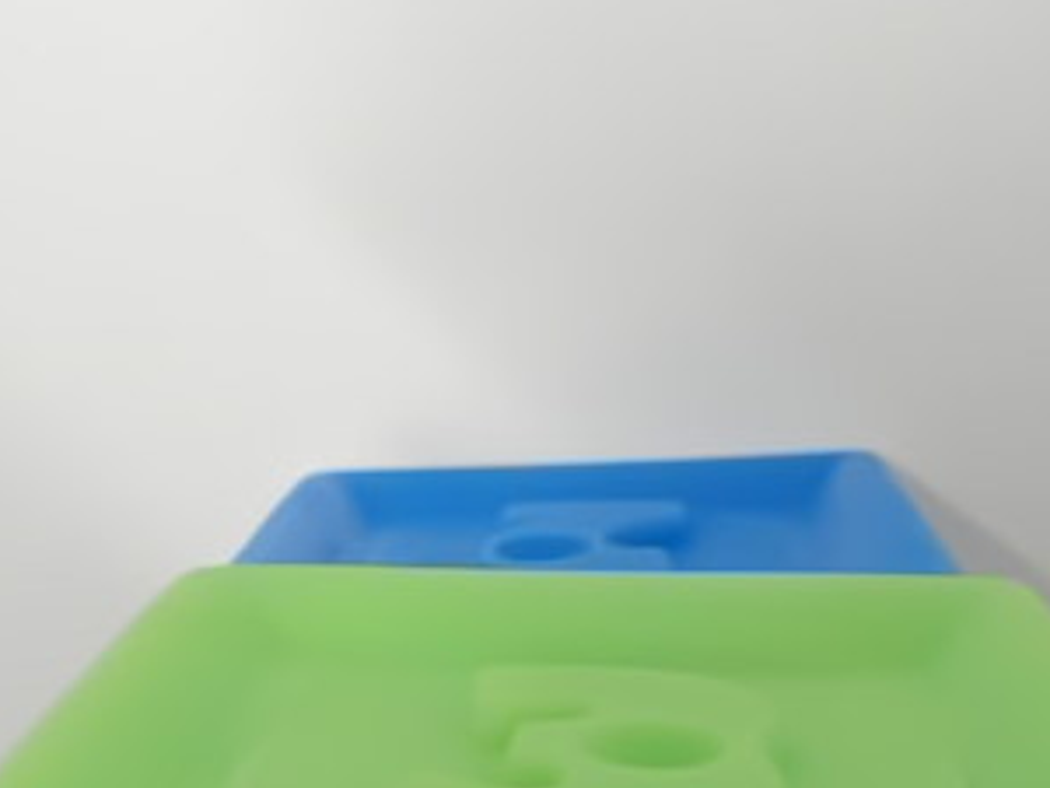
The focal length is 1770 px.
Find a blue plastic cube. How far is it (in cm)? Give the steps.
Pixel: (782, 509)
Edge pixels: (278, 506), (919, 513)
Size in the image = √((919 - 278)² + (513 - 506)²) = 641 px
Physical size ≈ 5.5 cm
Distance = focal length · physical size / size in the image = 1770 · 5.5 / 641 = 15.2 cm
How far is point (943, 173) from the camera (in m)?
0.16
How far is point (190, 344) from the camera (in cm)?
16.0
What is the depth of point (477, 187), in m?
0.16
